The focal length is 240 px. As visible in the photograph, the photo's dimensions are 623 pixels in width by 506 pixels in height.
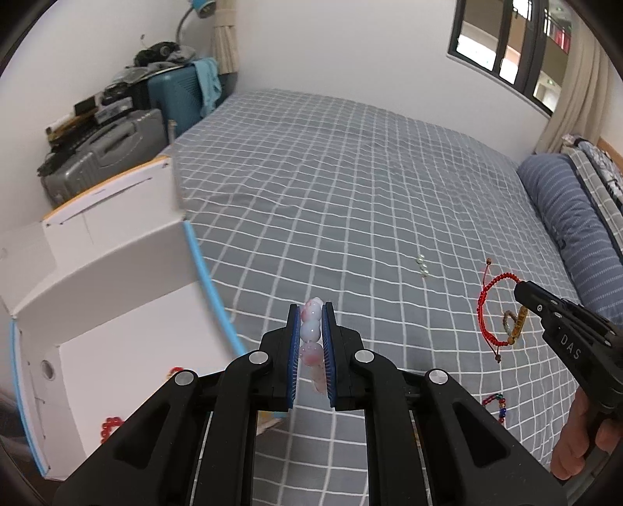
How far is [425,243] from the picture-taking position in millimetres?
460

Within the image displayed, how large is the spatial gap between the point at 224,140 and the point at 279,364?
0.78m

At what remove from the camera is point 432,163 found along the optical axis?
0.75 meters

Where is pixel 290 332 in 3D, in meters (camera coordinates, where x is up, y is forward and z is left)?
(-0.031, 0.092, 0.008)

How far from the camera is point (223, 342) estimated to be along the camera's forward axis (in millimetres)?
280

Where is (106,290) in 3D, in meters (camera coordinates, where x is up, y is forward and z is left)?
(-0.045, 0.228, 0.267)

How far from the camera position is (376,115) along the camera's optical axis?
87.9 centimetres

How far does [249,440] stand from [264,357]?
0.106 feet

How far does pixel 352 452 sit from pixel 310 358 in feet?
0.71

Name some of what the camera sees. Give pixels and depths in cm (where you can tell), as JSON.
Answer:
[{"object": "multicolour bracelet", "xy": [494, 402]}, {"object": "pale pink bead bracelet", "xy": [312, 330]}, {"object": "open white box", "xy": [128, 343], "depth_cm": 25.2}]

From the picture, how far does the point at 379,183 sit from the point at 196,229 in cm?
46.6

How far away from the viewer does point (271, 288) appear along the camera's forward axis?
0.35 m

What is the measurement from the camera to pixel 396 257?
1.381 ft

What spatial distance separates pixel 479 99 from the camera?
74.0 cm

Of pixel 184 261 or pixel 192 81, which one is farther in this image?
pixel 192 81

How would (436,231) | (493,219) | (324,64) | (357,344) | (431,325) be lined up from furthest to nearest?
(324,64)
(493,219)
(436,231)
(431,325)
(357,344)

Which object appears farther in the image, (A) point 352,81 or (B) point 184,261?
(A) point 352,81

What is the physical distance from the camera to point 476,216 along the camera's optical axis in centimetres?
57.3
